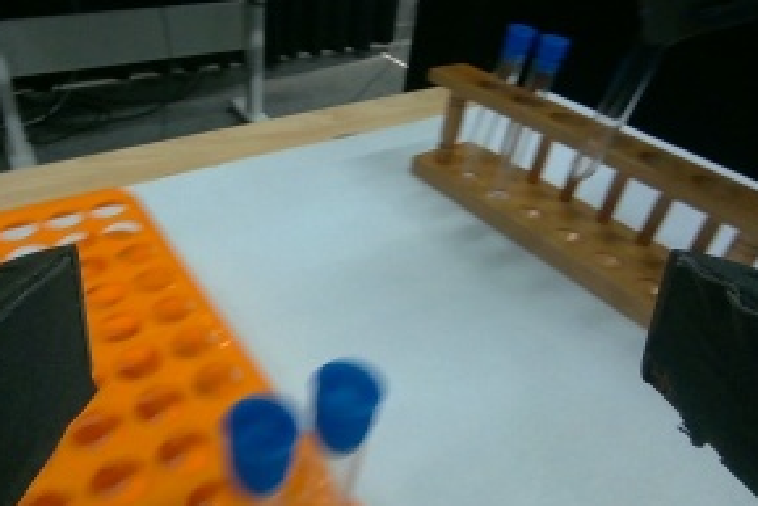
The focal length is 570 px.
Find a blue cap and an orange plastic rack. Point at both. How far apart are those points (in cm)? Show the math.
Blue cap: pixel (347, 391), depth ~ 13.0 cm
Orange plastic rack: pixel (132, 496), depth ~ 17.6 cm
Gap in the image plane ~ 7.8 cm
Depth gap = 17.6 - 13.0 = 4.6 cm
Straight-line distance = sqrt(gap in the image plane**2 + depth gap**2) = sqrt(7.8**2 + 4.6**2) = 9.1 cm
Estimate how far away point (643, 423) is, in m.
0.272
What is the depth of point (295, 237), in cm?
37.7
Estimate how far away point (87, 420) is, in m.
0.198
